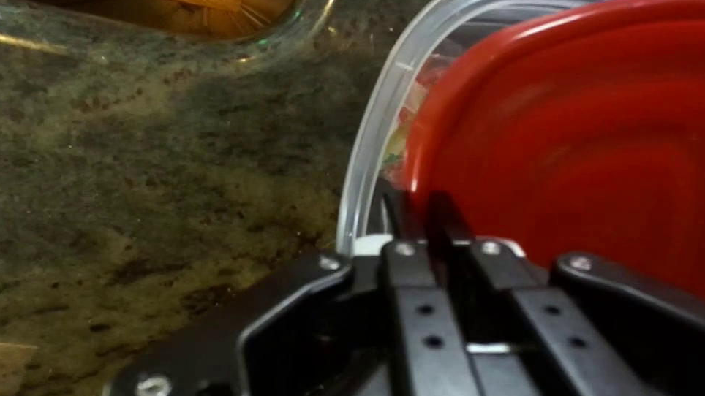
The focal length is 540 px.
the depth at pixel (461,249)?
0.136 m
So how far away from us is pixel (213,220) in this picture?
0.281 m
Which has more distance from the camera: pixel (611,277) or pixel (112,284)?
pixel (112,284)
